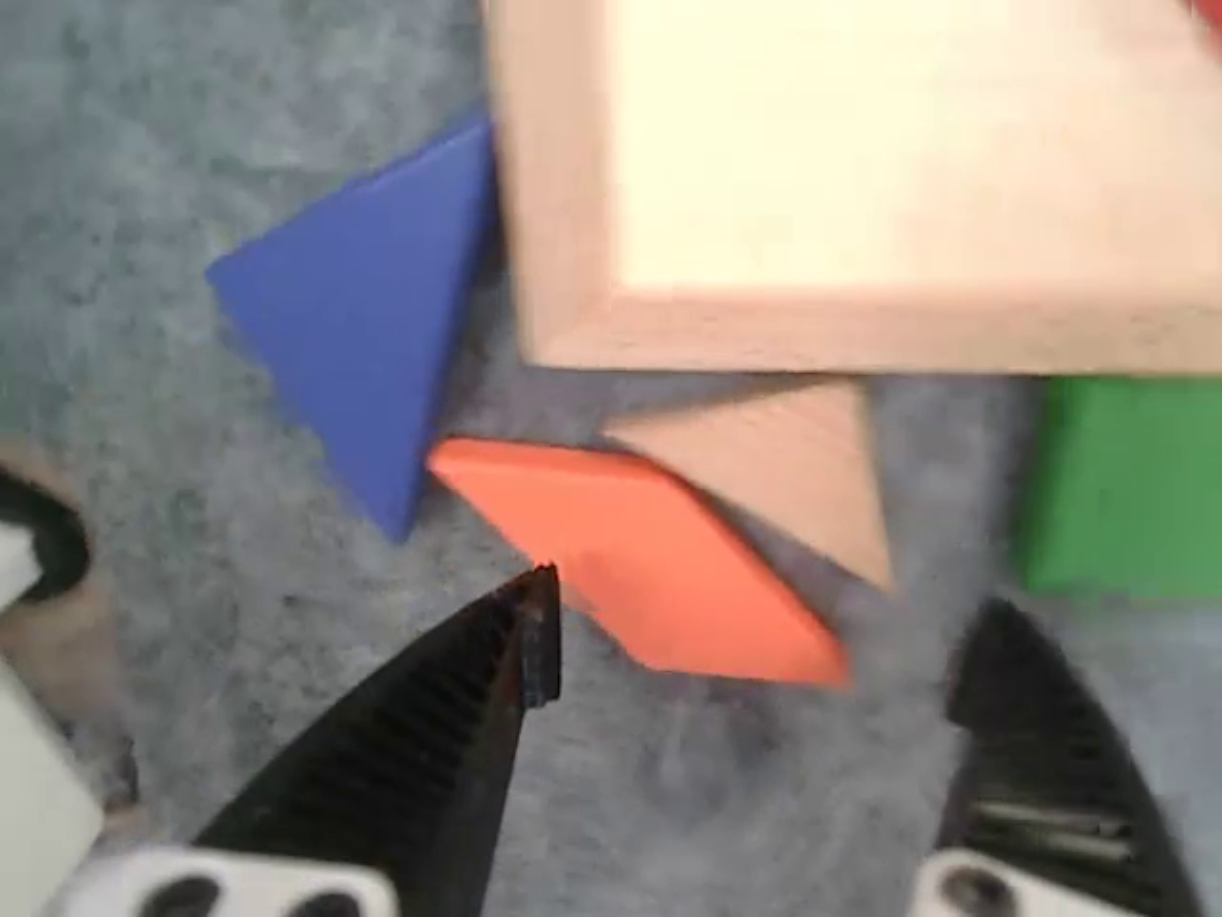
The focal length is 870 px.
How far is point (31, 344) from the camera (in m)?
0.130
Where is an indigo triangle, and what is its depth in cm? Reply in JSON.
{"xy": [373, 308], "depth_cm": 11.7}
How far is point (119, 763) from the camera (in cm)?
17.0
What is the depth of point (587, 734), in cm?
16.3
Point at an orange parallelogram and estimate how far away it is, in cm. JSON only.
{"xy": [650, 562], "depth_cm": 13.4}
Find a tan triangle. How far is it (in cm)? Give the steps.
Pixel: (783, 469)
Edge pixels: (747, 511), (821, 377)
Apparent size = √((821 − 747)² + (511 − 377)²) = 153 px
True size ≈ 2.3 cm
Depth = focal length × true size / apparent size = 870 × 2.3 / 153 = 13.1 cm
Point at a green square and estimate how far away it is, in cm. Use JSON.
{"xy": [1127, 488], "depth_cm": 12.5}
